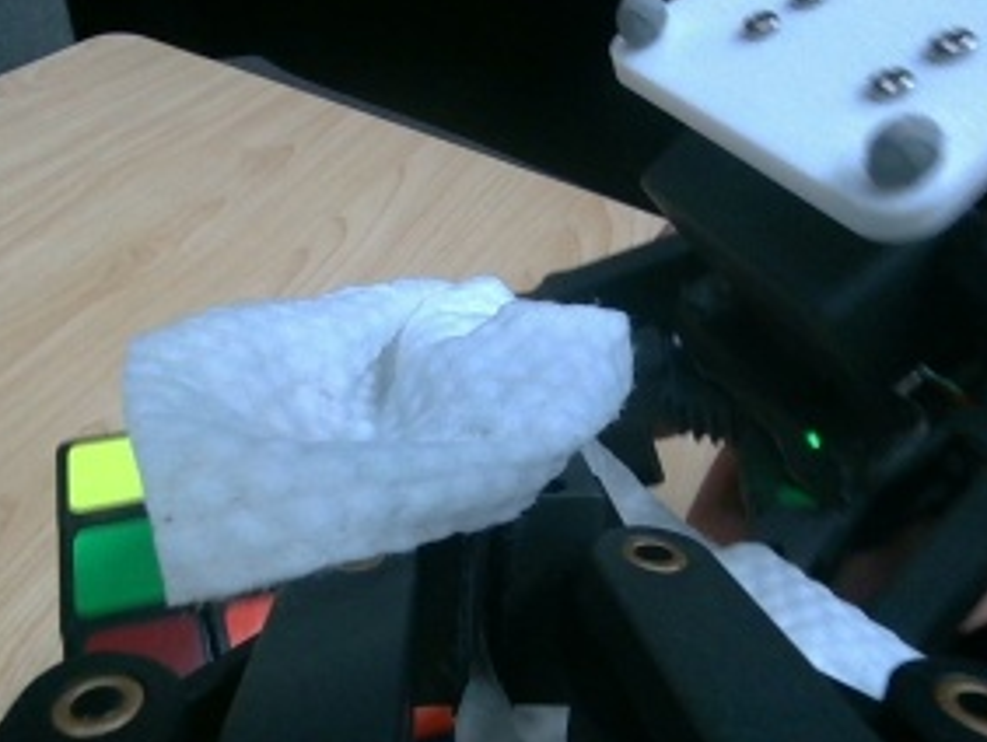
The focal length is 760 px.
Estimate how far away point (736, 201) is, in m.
0.106
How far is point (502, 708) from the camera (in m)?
0.083
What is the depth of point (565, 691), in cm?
8.1
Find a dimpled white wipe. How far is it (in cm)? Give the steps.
Position in the image: (358, 418)
Edge pixels: (141, 471), (633, 358)
Span in pixels = sqrt((633 - 141)^2 + (471 - 358)^2) = 505 px
True span ≈ 5.6 cm
Distance = focal length * true span / span in pixels = 760 * 5.6 / 505 = 8.4 cm
